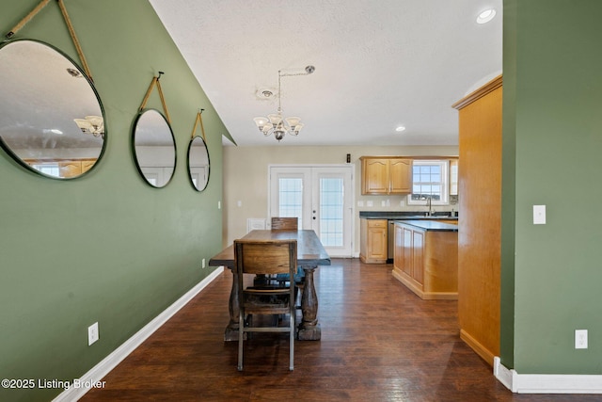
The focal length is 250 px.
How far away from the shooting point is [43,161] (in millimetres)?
1269

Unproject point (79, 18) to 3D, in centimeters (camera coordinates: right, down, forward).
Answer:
(-138, -113, 153)

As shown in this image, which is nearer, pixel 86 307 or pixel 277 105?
pixel 86 307

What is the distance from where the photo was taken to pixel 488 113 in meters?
1.80

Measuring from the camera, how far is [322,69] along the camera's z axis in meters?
3.05

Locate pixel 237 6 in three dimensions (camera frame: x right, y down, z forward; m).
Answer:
(-0.58, -1.77, 2.24)

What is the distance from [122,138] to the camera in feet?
6.27

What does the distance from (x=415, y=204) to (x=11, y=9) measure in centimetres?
568

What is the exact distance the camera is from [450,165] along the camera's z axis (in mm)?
5137

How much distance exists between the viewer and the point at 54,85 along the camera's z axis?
4.46 feet

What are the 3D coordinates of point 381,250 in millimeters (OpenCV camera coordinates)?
(1541, 955, 4727)

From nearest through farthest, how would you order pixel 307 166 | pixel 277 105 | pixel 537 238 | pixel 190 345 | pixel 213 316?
pixel 537 238 → pixel 190 345 → pixel 213 316 → pixel 277 105 → pixel 307 166

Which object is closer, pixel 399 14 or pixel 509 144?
pixel 509 144

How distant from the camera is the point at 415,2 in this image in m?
2.22

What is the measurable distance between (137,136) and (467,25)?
327 cm

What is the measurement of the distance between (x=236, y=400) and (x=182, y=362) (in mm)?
590

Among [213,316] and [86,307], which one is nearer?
[86,307]

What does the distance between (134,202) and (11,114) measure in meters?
0.99

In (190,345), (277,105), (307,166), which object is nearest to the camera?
(190,345)

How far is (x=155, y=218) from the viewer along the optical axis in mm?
2340

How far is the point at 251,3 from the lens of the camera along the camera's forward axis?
2217 mm

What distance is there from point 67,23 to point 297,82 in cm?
235

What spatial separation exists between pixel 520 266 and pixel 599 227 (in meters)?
0.53
